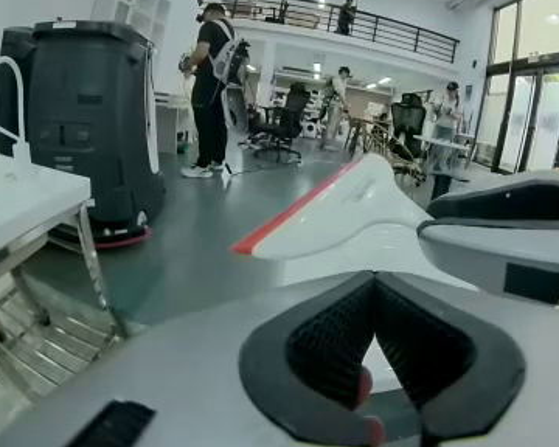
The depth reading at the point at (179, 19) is 2.46 m.
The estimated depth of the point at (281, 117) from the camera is 2.97 m.
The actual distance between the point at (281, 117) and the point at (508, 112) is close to 4.67 m.
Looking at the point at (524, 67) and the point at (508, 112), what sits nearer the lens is the point at (524, 67).
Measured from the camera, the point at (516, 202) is 0.09 m away.
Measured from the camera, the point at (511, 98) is 2.71 m away.
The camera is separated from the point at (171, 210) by 1.62 m.
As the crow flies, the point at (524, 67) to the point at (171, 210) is 5.95 m.
